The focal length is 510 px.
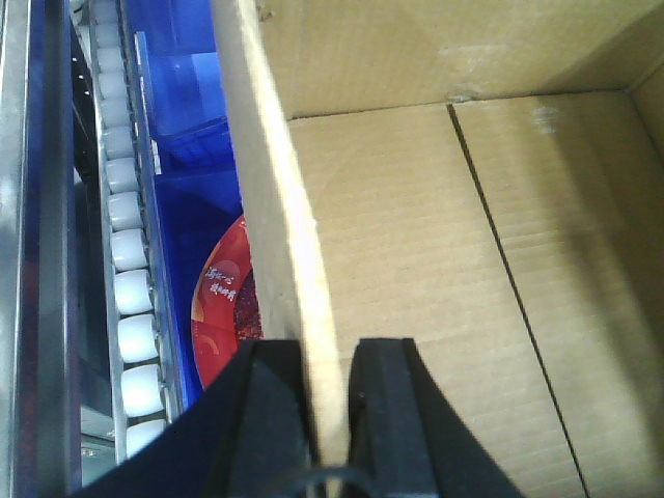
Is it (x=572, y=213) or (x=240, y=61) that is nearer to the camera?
(x=240, y=61)

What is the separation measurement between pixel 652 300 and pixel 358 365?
1.041 ft

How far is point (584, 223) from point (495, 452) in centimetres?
16.0

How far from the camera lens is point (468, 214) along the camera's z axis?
330mm

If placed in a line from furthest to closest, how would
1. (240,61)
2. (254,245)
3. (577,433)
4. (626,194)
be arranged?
(626,194) > (577,433) > (254,245) > (240,61)

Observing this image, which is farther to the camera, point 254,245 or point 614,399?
point 614,399

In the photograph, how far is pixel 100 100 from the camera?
47.8cm

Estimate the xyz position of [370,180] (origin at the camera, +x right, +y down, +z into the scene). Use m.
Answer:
(0.033, -0.030, 0.330)

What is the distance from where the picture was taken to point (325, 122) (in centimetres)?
33.9

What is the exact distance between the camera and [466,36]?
0.963 feet

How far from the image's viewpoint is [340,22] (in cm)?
27.0

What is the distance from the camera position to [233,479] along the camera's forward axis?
0.225 feet

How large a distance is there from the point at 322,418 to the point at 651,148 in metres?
0.40

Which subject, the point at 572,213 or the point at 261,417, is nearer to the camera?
the point at 261,417

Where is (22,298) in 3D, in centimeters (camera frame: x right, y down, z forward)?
(-19.6, 4.7, 34.0)

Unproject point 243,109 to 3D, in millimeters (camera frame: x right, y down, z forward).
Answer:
(-21, -32, 141)

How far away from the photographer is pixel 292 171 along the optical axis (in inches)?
4.12

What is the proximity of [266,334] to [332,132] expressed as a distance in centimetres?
20.0

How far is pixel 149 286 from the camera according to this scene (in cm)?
39.9

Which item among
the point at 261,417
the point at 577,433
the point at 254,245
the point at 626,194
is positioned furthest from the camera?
the point at 626,194

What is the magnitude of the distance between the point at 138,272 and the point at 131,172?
3.80 inches

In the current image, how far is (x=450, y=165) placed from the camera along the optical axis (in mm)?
342

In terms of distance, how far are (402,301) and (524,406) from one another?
9.2 centimetres
